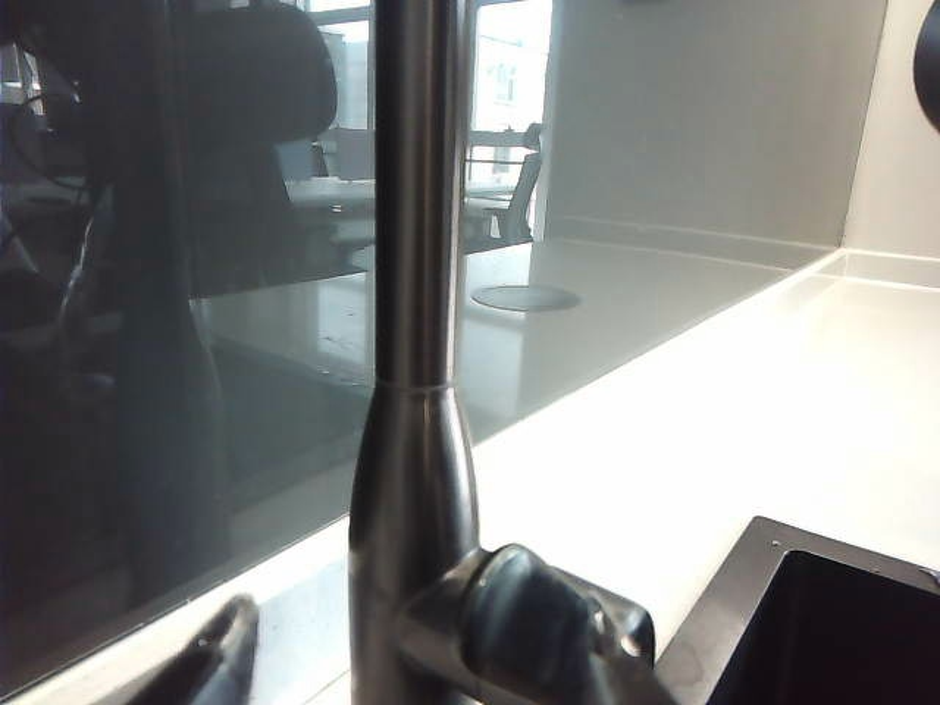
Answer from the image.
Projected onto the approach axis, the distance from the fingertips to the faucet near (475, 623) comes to 0.7cm.
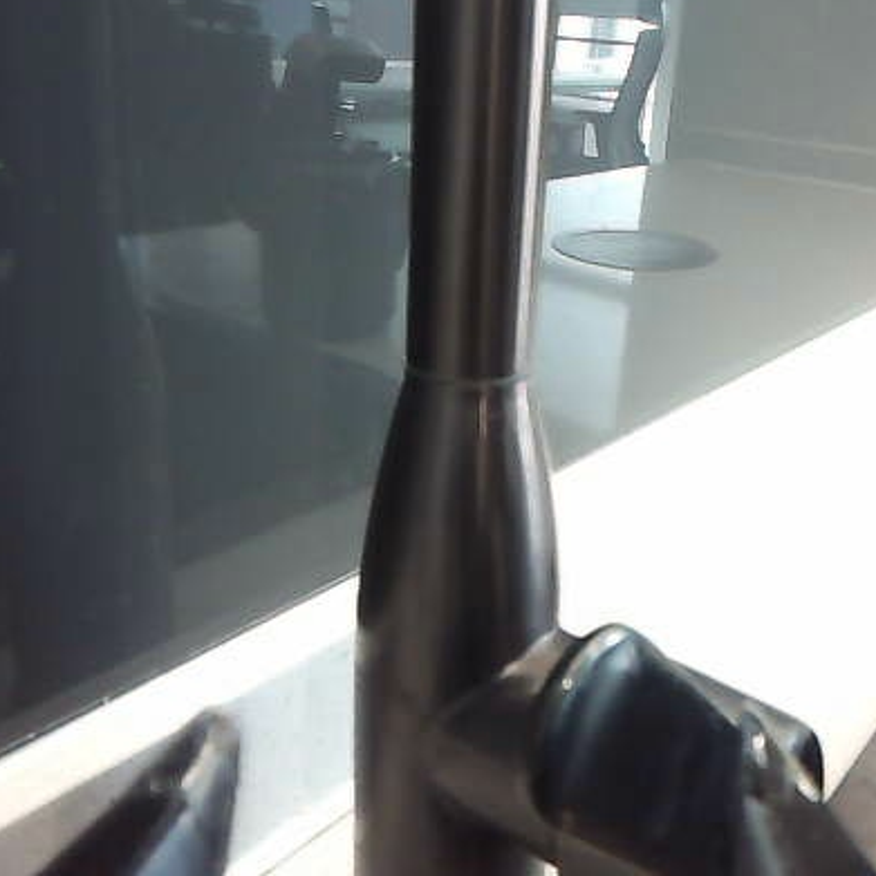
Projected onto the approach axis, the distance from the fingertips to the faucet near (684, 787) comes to 1.2cm.
